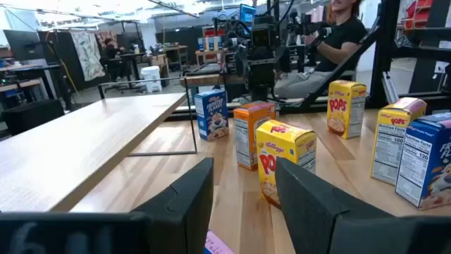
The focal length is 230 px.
**Turning the photo upside down by flipping it top to bottom, on which side would the yellow cereal box at column 347, row 91 appear, right or left?**
Right

**After a left-right mirror of this image, would the yellow cereal box at column 347, row 91 sit in the right or left half?**
Left

